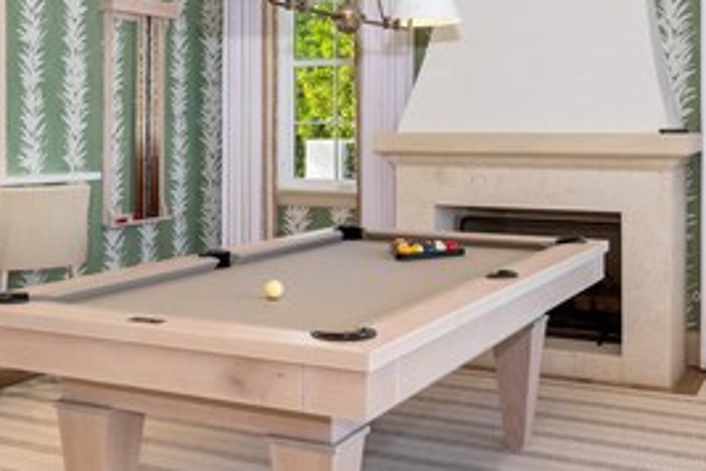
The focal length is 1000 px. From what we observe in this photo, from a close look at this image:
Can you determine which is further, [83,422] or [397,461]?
[397,461]

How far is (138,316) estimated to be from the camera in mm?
2462

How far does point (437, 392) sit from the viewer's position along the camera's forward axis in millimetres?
4848

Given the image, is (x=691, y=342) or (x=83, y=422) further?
(x=691, y=342)

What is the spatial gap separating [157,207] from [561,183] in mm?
2497

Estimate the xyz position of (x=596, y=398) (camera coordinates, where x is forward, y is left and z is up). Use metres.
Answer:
(4.77, -1.14, -0.75)

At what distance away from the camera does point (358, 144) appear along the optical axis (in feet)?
19.6

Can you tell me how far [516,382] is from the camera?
3926 millimetres

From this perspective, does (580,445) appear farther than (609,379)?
No

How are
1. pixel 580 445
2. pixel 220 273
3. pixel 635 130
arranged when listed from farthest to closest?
pixel 635 130 → pixel 580 445 → pixel 220 273

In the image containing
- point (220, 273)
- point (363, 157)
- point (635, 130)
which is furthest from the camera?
point (363, 157)

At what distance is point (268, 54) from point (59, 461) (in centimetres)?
312

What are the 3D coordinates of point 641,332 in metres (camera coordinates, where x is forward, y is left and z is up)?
(4.97, -1.42, -0.46)

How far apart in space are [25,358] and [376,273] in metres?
1.26

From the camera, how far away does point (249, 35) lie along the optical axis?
245 inches

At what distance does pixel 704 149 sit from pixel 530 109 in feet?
3.02

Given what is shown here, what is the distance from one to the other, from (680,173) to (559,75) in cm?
77

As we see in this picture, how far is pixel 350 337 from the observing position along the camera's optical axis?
2.24 metres

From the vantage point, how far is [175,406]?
2.63 m

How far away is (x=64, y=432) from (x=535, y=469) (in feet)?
5.79

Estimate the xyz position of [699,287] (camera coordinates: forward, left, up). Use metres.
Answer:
(5.28, -1.82, -0.26)

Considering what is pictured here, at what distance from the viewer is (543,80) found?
16.6 feet

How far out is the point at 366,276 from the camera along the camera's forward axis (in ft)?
11.0
